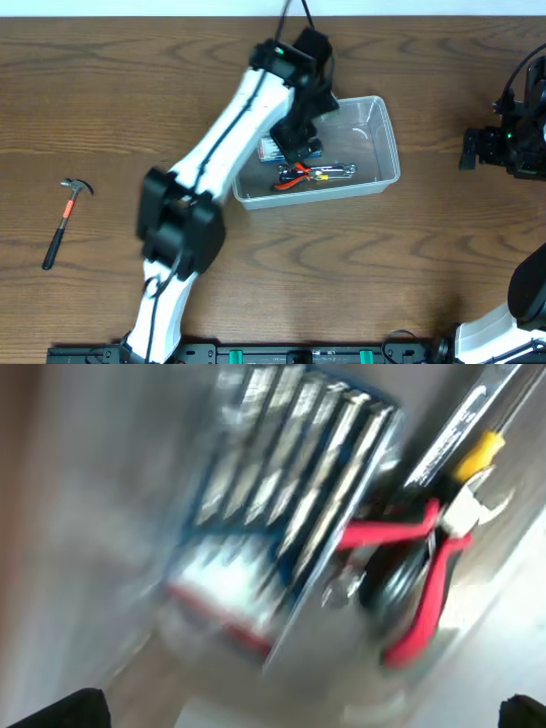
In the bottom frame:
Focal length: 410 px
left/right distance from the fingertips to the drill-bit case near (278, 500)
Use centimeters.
Left 1.3 cm
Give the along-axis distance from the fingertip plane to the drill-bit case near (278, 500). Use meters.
0.125 m
